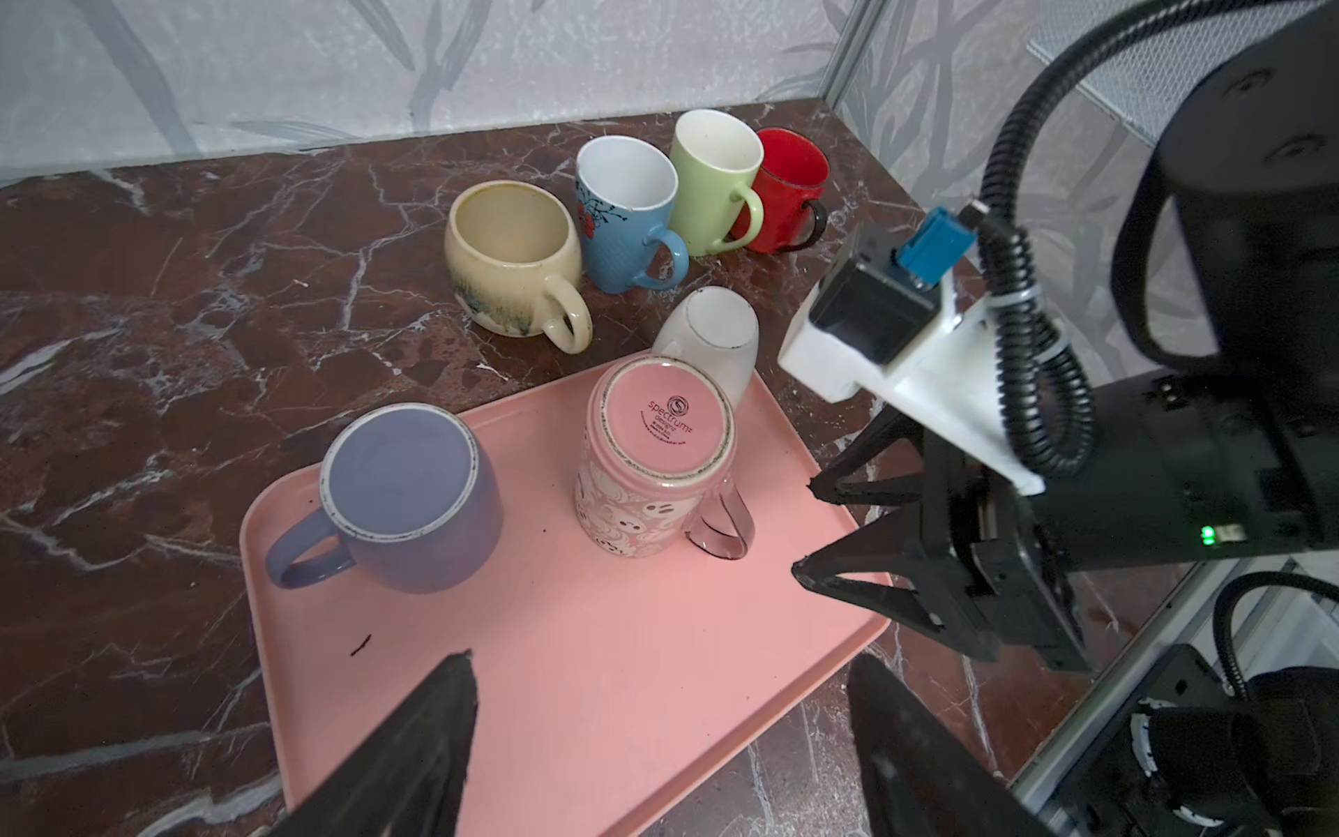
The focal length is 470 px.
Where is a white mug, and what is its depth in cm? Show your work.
Pixel: (710, 337)
Opposite edges: (675, 308), (755, 364)
Apparent size = sqrt((755 - 675)**2 + (364 - 308)**2) = 98 px
True size ~ 6.5 cm
Distance from the camera = focal length * true size / apparent size = 470 * 6.5 / 98 = 31.2 cm
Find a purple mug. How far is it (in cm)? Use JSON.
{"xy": [413, 499], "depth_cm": 23.9}
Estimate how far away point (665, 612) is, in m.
0.323
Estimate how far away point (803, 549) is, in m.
0.367
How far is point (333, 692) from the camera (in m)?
0.264
